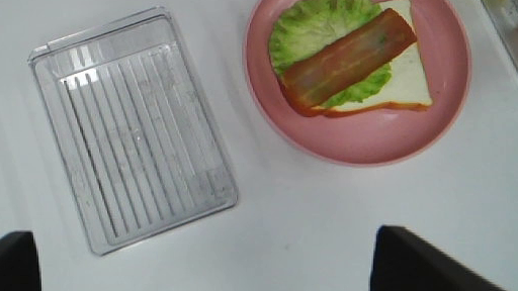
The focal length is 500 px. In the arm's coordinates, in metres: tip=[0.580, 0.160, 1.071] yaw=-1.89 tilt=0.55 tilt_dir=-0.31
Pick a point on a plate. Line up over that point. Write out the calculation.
Plate: at (380, 136)
Spot straight below the gripper: (196, 236)
Error right in the picture ≈ 0.171 m
Error up in the picture ≈ 0.093 m
Picture right, in the arm's axes = (cos(yaw), sin(yaw)) = (cos(-1.89), sin(-1.89)) = (-0.314, -0.949)
Picture up, in the arm's axes = (-sin(yaw), cos(yaw)) = (0.949, -0.314)
Move = error right · picture right + error up · picture up = 0.171 · (-0.314, -0.949) + 0.093 · (0.949, -0.314) = (0.035, -0.191) m
Target = tip + move = (0.580, 0.160) + (0.035, -0.191) = (0.615, -0.031) m
Length of the move = √(0.035² + (-0.191)²) = 0.194 m
Lined up to begin with (within 0.02 m)? 0.194 ≥ 0.02, so no
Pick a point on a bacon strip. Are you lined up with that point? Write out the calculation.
Bacon strip: at (344, 63)
Spot straight below the gripper: (196, 236)
Error right in the picture ≈ 0.133 m
Error up in the picture ≈ 0.159 m
Picture right, in the arm's axes = (cos(yaw), sin(yaw)) = (cos(-1.89), sin(-1.89)) = (-0.314, -0.949)
Picture up, in the arm's axes = (-sin(yaw), cos(yaw)) = (0.949, -0.314)
Move = error right · picture right + error up · picture up = 0.133 · (-0.314, -0.949) + 0.159 · (0.949, -0.314) = (0.109, -0.176) m
Target = tip + move = (0.580, 0.160) + (0.109, -0.176) = (0.689, -0.016) m
Length of the move = √(0.109² + (-0.176)²) = 0.207 m
Lined up (within 0.02 m)? 0.207 ≥ 0.02, so no
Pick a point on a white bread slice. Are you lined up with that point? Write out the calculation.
White bread slice: at (405, 91)
Spot straight below the gripper: (196, 236)
Error right in the picture ≈ 0.188 m
Error up in the picture ≈ 0.134 m
Picture right, in the arm's axes = (cos(yaw), sin(yaw)) = (cos(-1.89), sin(-1.89)) = (-0.314, -0.949)
Picture up, in the arm's axes = (-sin(yaw), cos(yaw)) = (0.949, -0.314)
Move = error right · picture right + error up · picture up = 0.188 · (-0.314, -0.949) + 0.134 · (0.949, -0.314) = (0.068, -0.220) m
Target = tip + move = (0.580, 0.160) + (0.068, -0.220) = (0.648, -0.060) m
Length of the move = √(0.068² + (-0.220)²) = 0.230 m
Lined up (within 0.02 m)? 0.230 ≥ 0.02, so no
